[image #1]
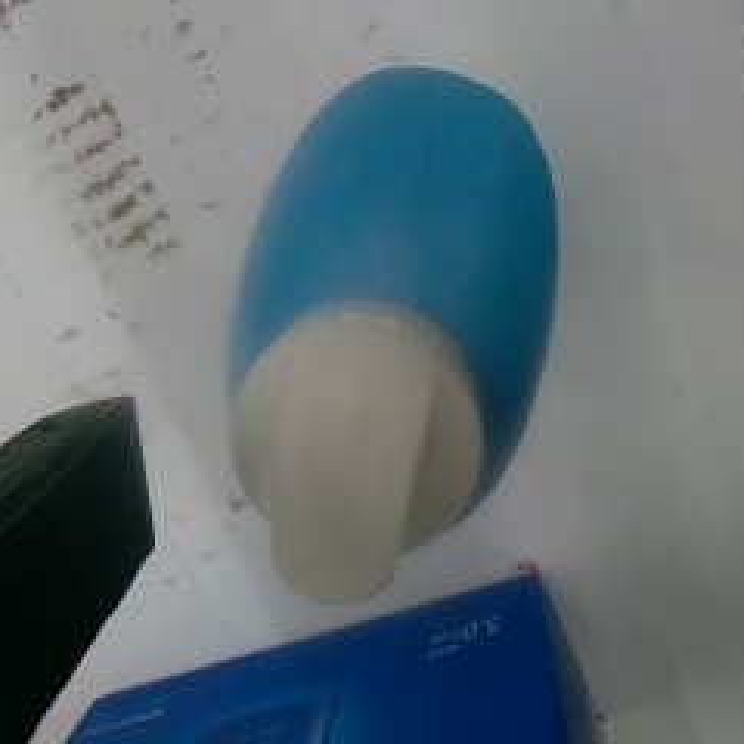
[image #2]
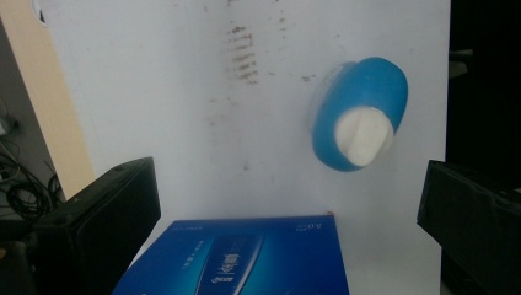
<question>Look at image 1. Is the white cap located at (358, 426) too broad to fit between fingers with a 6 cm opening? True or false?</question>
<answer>False.</answer>
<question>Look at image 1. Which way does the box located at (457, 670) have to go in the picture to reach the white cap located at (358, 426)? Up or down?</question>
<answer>up</answer>
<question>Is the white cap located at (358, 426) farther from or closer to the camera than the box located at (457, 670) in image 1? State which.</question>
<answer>closer</answer>
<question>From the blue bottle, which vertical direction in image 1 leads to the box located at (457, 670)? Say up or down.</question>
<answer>down</answer>
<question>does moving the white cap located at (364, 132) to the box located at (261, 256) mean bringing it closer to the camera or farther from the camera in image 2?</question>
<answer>farther</answer>
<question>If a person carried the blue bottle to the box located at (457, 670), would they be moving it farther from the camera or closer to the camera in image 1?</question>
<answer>farther</answer>
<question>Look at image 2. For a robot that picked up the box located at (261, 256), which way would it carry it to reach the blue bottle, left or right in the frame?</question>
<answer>right</answer>
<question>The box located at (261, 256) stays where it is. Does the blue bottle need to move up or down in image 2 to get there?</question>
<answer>down</answer>
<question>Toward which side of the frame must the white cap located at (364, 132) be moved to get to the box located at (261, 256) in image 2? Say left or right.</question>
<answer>left</answer>
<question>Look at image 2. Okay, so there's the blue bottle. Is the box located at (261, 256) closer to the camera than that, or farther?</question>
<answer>farther</answer>
